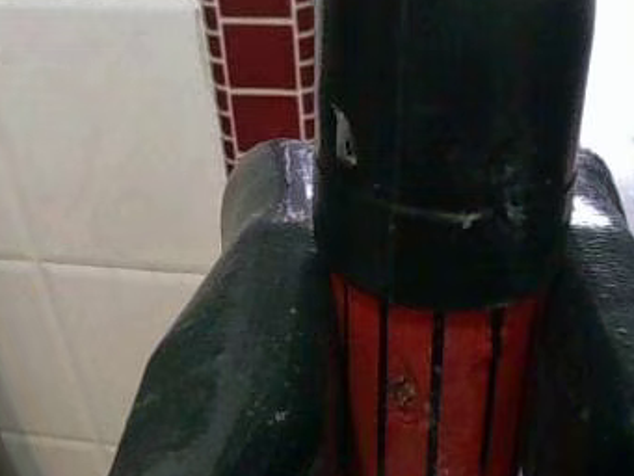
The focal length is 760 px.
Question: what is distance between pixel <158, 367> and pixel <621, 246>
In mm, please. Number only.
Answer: 44

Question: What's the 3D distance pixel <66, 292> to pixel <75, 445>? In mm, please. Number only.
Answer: 229

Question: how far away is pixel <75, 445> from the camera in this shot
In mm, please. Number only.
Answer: 814

